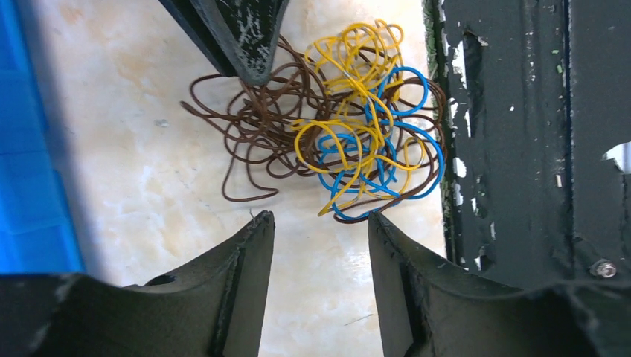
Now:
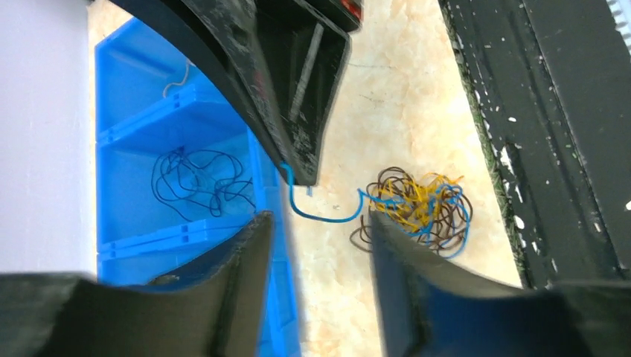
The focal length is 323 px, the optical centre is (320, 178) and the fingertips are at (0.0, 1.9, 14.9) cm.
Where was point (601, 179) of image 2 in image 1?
[589, 111]
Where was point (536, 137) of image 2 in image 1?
[513, 30]
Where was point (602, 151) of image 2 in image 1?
[605, 65]
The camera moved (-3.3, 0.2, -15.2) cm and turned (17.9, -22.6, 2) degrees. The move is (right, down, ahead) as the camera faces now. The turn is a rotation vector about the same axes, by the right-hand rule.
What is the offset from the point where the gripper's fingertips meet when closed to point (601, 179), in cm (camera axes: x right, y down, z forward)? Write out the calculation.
Same point in image 1: (589, 111)
Lens distortion: small
Without the rotation = (589, 111) rotated by (-17.9, 22.6, -2) degrees = (914, 187)
Shift in x = 914 - 601 = 313 px
Pixels from centre = 914 - 320 = 594 px
Depth = (focal length * move right - pixels from centre * move ahead) / shift = (323 * (-3.3) - 594 * (-15.2)) / 313 = (-1065.9 - (-9028.8)) / 313 = 7962.9 / 313 = 25.4 cm
Right of the camera ≈ 22.5 cm
Down from the camera ≈ 0.1 cm
Offset = (right, down, depth) - fingertips = (22.5, 0.1, 25.4) - (0.0, 1.9, 14.9) = (22.5, -1.8, 10.5) cm
Between the fingers? no
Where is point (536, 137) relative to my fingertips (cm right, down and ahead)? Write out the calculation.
Same point in image 1: (513, 30)
Lens distortion: small
Without the rotation = (513, 30) rotated by (-17.9, 22.6, -2) degrees = (705, 97)
Shift in x = 705 - 536 = 169 px
Pixels from centre = 705 - 320 = 385 px
Depth = (focal length * move right - pixels from centre * move ahead) / shift = (323 * (-3.3) - 385 * (-15.2)) / 169 = (-1065.9 - (-5852)) / 169 = 4786.1 / 169 = 28.3 cm
Right of the camera ≈ 19.2 cm
Down from the camera ≈ -3.6 cm
Offset = (right, down, depth) - fingertips = (19.2, -3.6, 28.3) - (0.0, 1.9, 14.9) = (19.2, -5.5, 13.4) cm
Between the fingers? no
